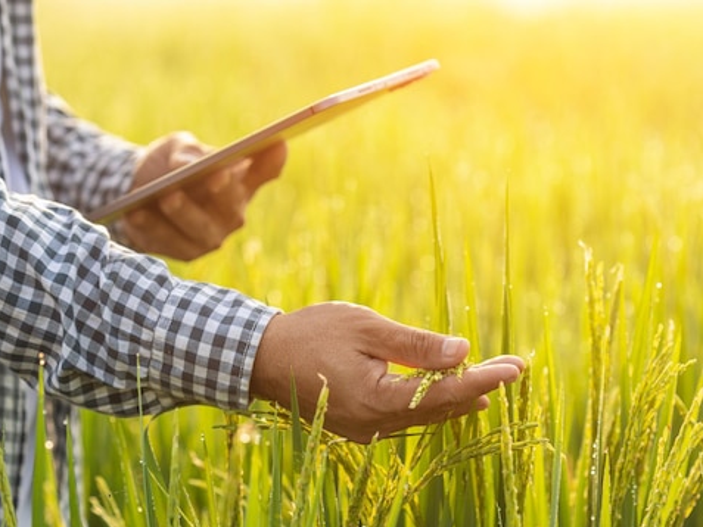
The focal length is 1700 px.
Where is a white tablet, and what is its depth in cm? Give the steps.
Position in the image: (264, 139)
Edge pixels: (90, 218), (435, 62)
Size in the image = √((435 − 90)² + (218 − 62)²) = 379 px
Actual size ≈ 25.7 cm
Distance from the camera = focal length × actual size ÷ size in the image = 1700 × 25.7 ÷ 379 = 115.3 cm
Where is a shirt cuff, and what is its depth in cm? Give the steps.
Position in the image: (207, 345)
Edge pixels: (189, 404), (224, 289)
Size in the image = √((224 − 189)² + (404 − 289)²) = 120 px
Actual size ≈ 7.2 cm
Distance from the camera = focal length × actual size ÷ size in the image = 1700 × 7.2 ÷ 120 = 102.0 cm
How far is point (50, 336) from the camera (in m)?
1.051
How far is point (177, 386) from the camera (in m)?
1.025
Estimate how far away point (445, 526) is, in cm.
105.9
